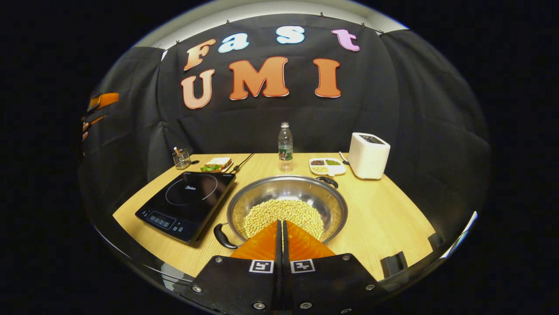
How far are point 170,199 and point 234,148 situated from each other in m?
0.597

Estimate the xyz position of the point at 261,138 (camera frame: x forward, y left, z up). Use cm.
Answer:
(80.7, 11.3, 14.9)

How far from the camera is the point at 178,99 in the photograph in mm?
710

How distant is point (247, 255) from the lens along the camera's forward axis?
77mm

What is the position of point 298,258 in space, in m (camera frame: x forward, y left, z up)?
(0.074, -0.013, -0.077)

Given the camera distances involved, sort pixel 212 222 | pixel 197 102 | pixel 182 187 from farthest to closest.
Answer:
pixel 197 102, pixel 182 187, pixel 212 222

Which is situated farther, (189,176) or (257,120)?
(257,120)

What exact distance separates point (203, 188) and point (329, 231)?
1.150 ft

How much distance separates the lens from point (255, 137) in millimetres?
804

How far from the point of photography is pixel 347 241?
0.223m

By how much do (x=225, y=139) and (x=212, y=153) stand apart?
15.7cm

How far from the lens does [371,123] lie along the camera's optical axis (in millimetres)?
698

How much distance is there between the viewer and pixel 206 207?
280 millimetres

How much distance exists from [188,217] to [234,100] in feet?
2.374

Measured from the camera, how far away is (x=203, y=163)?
26.77 inches

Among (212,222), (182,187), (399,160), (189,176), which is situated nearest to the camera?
(212,222)

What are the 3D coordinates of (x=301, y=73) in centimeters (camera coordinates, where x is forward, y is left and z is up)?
(62.5, -11.9, 55.2)

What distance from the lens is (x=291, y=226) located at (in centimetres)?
12.7

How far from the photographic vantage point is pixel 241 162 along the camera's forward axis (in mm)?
673

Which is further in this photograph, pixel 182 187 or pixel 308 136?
pixel 308 136

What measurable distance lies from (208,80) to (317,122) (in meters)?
0.746

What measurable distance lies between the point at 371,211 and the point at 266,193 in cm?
30.0
